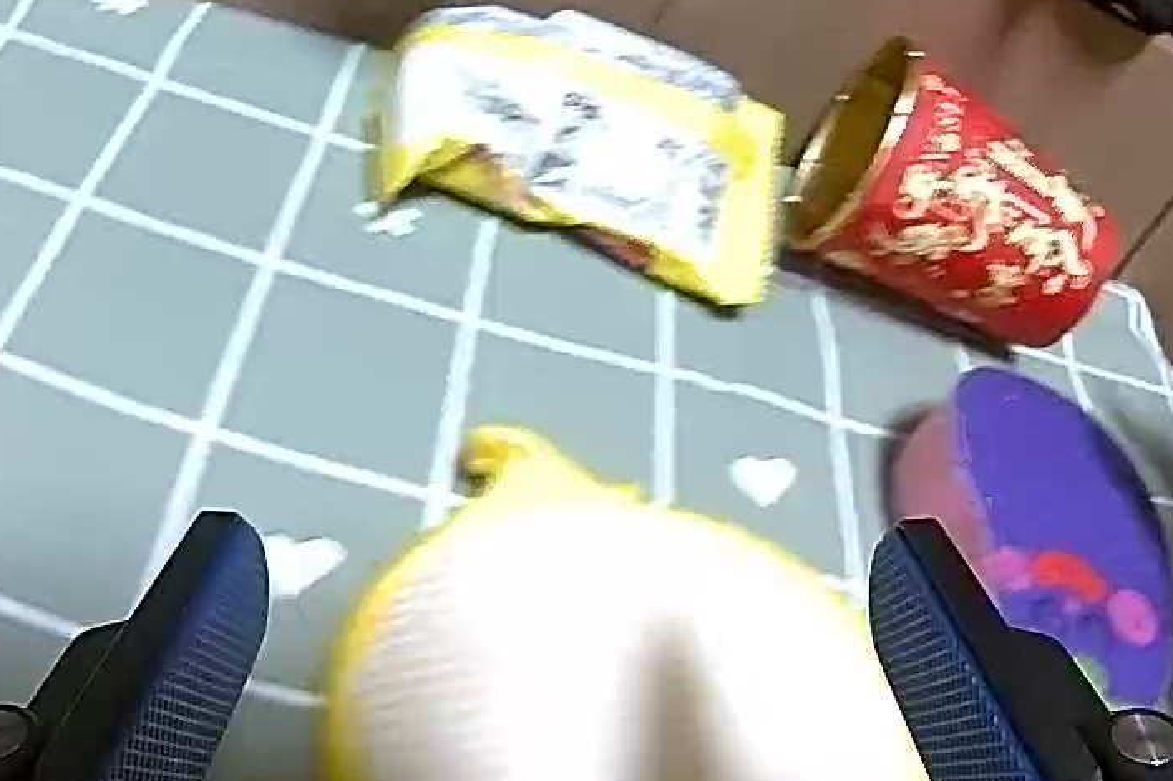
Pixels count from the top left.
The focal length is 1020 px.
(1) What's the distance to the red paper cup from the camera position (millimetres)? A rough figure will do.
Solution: Close to 255 millimeters.
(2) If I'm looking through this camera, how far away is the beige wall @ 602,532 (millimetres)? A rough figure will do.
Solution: This image doesn't seem to have a beige wall in it.
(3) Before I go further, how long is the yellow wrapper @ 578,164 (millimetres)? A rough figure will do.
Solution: around 109 millimeters
